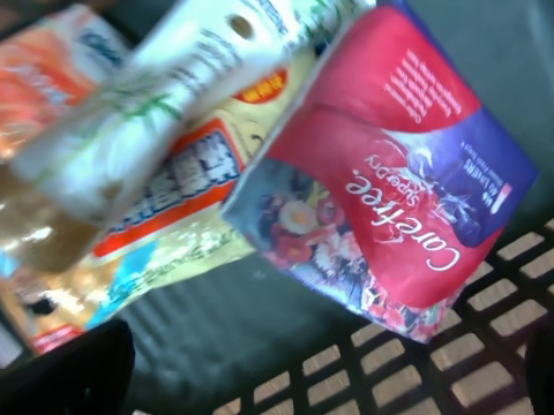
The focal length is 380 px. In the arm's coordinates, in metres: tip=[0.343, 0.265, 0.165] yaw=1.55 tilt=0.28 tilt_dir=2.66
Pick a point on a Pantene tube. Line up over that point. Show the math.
Pantene tube: pixel (45, 205)
Where the gripper would land: (301, 258)
Offset right in the image: about -0.096 m
Offset up in the image: about 0.023 m
Image right, in the arm's axes = (cos(yaw), sin(yaw)) = (cos(1.55), sin(1.55)) = (0.021, 1.000)
Image up, in the arm's axes = (-sin(yaw), cos(yaw)) = (-1.000, 0.021)
Move = offset right * image right + offset up * image up = -0.096 * (0.021, 1.000) + 0.023 * (-1.000, 0.021) = (-0.025, -0.096) m
New position = tip + move = (0.343, 0.265) + (-0.025, -0.096) = (0.318, 0.169) m
Distance to move = sqrt((-0.025)^2 + (-0.096)^2) = 0.099 m
Lined up to begin with (within 0.02 m)? 0.099 >= 0.02, so no
